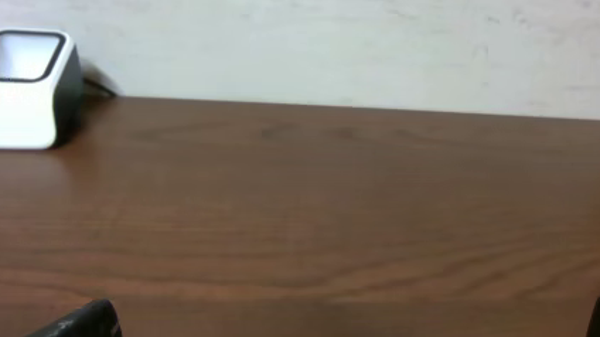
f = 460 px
How much farther off is the spot at <447, 149> than the spot at <569, 336>?
=> around 8.7 in
Which one is closer up, the spot at <17, 20> or the spot at <246, 322>?
=> the spot at <246, 322>
Is the spot at <109, 194> farther from the camera than the spot at <297, 50>, or is it the other way around?
=> the spot at <297, 50>
The spot at <447, 149> is how far from the spot at <109, 194>?
=> around 13.4 in
